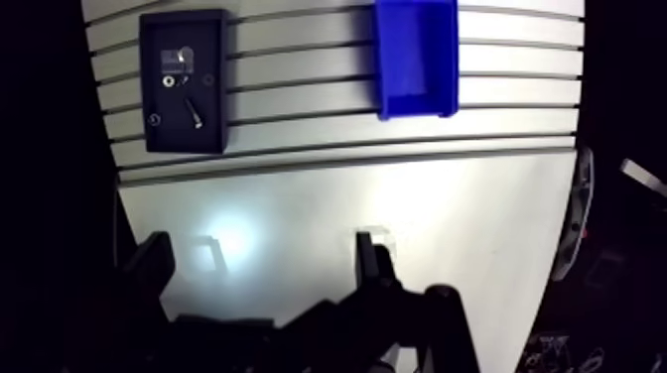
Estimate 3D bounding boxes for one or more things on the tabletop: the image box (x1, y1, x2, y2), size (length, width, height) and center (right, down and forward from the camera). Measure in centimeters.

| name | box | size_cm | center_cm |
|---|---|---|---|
| black tray | [140, 9, 228, 154] | [21.2, 13.4, 3.3] | [-21.6, -14.8, 50.2] |

